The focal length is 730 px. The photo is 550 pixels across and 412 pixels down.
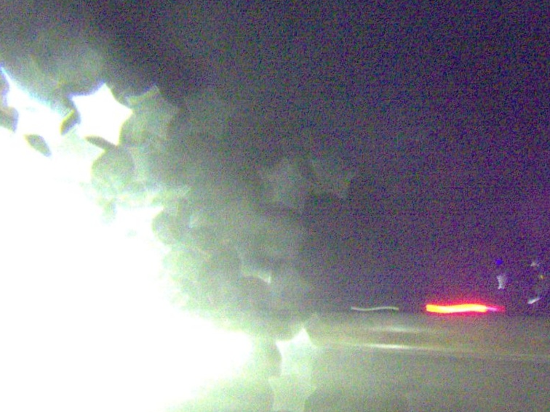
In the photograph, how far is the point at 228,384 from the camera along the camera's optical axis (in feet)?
36.0

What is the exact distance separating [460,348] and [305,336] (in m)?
4.61

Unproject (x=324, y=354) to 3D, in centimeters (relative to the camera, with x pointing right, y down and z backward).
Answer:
(108, 309, -1523)

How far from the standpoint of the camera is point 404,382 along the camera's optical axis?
10.5 meters

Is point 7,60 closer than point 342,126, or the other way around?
point 7,60

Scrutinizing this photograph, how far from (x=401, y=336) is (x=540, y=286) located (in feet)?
176

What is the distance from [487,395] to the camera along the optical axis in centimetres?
916

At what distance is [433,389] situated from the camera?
9.83 metres

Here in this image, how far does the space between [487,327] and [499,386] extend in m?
5.16

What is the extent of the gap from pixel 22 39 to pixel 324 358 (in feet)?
46.1

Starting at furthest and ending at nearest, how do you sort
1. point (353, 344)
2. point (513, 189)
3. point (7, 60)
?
point (513, 189), point (353, 344), point (7, 60)

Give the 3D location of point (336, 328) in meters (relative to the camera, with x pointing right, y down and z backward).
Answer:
(1.56, 2.99, -17.90)

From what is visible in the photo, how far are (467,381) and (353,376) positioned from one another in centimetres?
191

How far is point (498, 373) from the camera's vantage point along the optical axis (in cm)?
1125

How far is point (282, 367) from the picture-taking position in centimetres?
1325

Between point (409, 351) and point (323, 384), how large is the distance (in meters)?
5.43

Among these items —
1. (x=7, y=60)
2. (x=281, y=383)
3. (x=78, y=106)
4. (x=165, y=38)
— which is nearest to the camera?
(x=165, y=38)

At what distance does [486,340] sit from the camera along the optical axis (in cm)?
1483

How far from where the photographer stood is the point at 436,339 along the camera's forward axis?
15720 mm

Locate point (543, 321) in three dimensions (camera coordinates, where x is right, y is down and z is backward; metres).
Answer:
(5.40, 2.25, -14.11)

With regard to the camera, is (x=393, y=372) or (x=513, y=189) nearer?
(x=393, y=372)

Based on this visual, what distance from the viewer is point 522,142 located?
2706 inches

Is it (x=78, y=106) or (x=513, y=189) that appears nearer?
(x=78, y=106)
